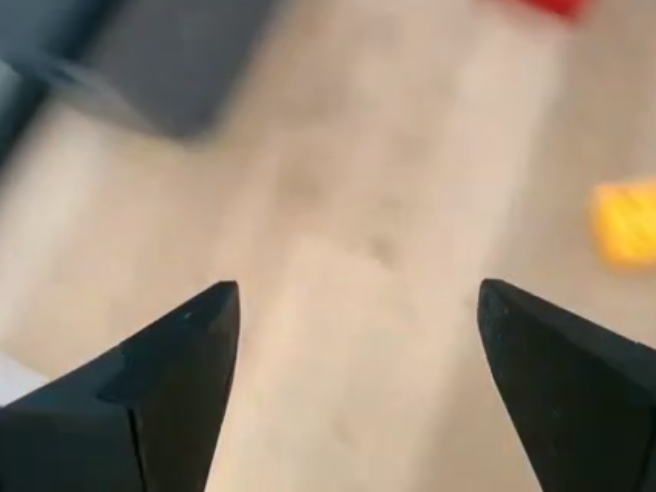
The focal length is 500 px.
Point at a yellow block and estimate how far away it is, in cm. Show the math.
Pixel: (646, 224)
Endpoints: (643, 182), (652, 264)
Apparent size = sqrt((652 - 643)^2 + (264 - 182)^2) = 82 px
Physical size: about 3.7 cm
Depth = focal length * physical size / apparent size = 500 * 3.7 / 82 = 22.6 cm
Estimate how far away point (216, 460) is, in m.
0.236
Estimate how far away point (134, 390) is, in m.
0.061
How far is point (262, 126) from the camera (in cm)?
29.5
